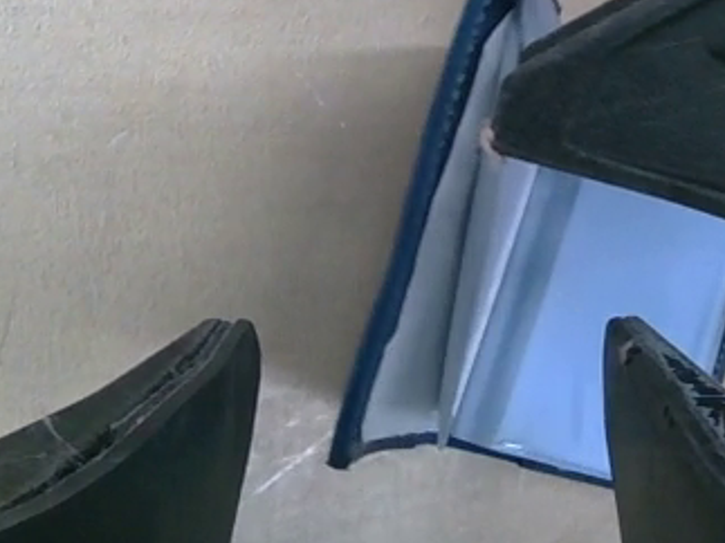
Does the spot at (443,521) lie farther from the camera than the spot at (41,315)?
(A) Yes
(B) No
(A)

Does the spot at (699,180) lie farther from the camera than the spot at (521,335)?
(A) Yes
(B) No
(B)

Does the spot at (548,279) lie farther from the camera than the spot at (93,39)?
(A) Yes
(B) No
(A)

Judging from the image, how far is the spot at (548,279) from the spot at (41,315)?
(A) 4.3 inches
(B) 2.3 inches
(A)

How far from the camera would you say the spot at (200,178) is?
(A) 52.7 inches
(B) 28.2 inches
(C) 15.1 inches
(D) 8.1 inches
(D)

What is the direct line distance between the spot at (200,178) and the spot at (93,39)?
(A) 1.4 inches
(B) 2.9 inches
(C) 4.3 inches
(D) 2.0 inches
(A)

Estimate the real-world distance between the spot at (521,335) and the spot at (443,521).
(A) 2.0 inches
(B) 4.0 inches
(A)

